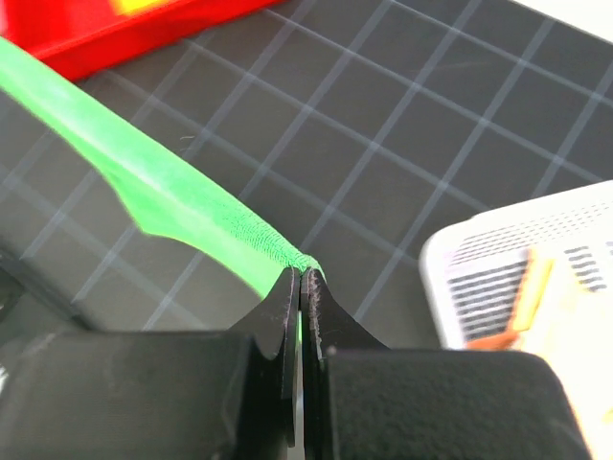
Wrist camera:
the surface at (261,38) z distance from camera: 56.9 cm
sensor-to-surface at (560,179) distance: 47.3 cm
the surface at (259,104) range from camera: 54.2 cm
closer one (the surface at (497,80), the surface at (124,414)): the surface at (124,414)
